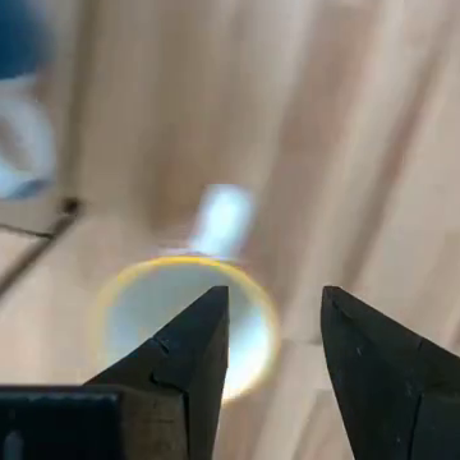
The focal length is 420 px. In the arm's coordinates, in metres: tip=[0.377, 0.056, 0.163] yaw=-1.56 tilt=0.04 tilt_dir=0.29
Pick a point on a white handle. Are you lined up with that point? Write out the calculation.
White handle: pixel (0, 107)
Going straight down, the gripper lands at: (262, 183)
Gap right in the image ~ -0.138 m
Gap up in the image ~ 0.049 m
Image right, in the arm's axes = (cos(yaw), sin(yaw)) = (cos(-1.56), sin(-1.56)) = (0.011, -1.000)
Image up, in the arm's axes = (-sin(yaw), cos(yaw)) = (1.000, 0.011)
Move = gap right * image right + gap up * image up = -0.138 * (0.011, -1.000) + 0.049 * (1.000, 0.011) = (0.047, 0.139) m
New position = tip + move = (0.377, 0.056) + (0.047, 0.139) = (0.424, 0.195) m
Distance to move = sqrt(0.047**2 + 0.139**2) = 0.147 m
Lined up (within 0.02 m)? 0.147 >= 0.02, so no
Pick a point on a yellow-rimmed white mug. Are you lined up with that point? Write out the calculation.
Yellow-rimmed white mug: pixel (159, 285)
Going straight down, the gripper lands at: (262, 183)
Gap right in the image ~ -0.048 m
Gap up in the image ~ -0.026 m
Image right, in the arm's axes = (cos(yaw), sin(yaw)) = (cos(-1.56), sin(-1.56)) = (0.011, -1.000)
Image up, in the arm's axes = (-sin(yaw), cos(yaw)) = (1.000, 0.011)
Move = gap right * image right + gap up * image up = -0.048 * (0.011, -1.000) + (-0.026) * (1.000, 0.011) = (-0.027, 0.048) m
New position = tip + move = (0.377, 0.056) + (-0.027, 0.048) = (0.350, 0.104) m
Distance to move = sqrt((-0.027)**2 + 0.048**2) = 0.055 m
Lined up (within 0.02 m)? 0.055 >= 0.02, so no
